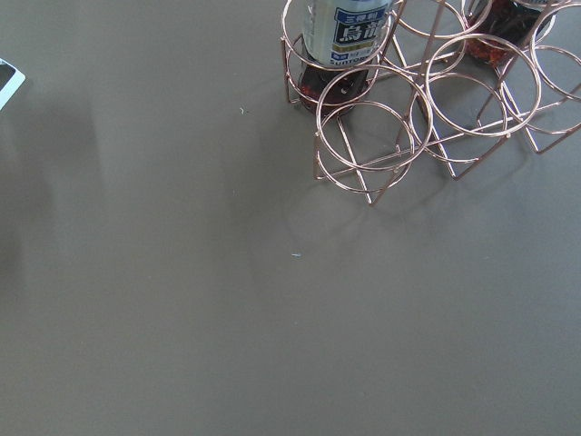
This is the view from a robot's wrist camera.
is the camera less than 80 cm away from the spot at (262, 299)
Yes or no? Yes
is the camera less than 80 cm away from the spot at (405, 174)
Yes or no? Yes
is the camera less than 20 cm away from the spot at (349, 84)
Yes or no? No
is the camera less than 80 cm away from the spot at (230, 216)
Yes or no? Yes
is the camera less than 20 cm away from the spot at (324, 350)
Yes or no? No
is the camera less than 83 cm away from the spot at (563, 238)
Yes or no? Yes
